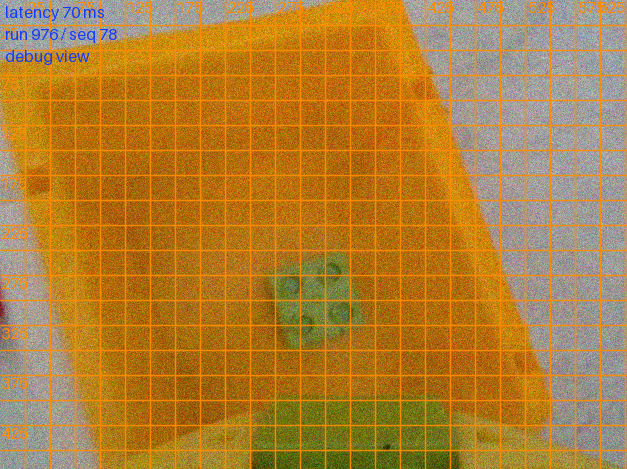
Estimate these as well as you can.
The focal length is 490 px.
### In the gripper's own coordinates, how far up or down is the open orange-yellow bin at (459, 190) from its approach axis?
Up: 24 mm.

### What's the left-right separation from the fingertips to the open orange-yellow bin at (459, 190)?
Right: 32 mm.

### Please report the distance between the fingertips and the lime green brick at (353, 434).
16 mm.

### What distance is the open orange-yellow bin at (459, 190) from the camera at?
149 mm.

